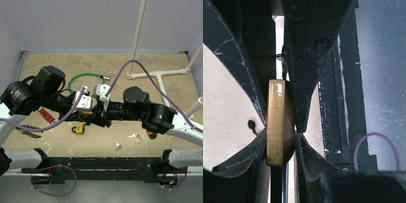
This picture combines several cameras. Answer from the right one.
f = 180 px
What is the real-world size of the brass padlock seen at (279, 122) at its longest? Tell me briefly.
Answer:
around 4.5 cm
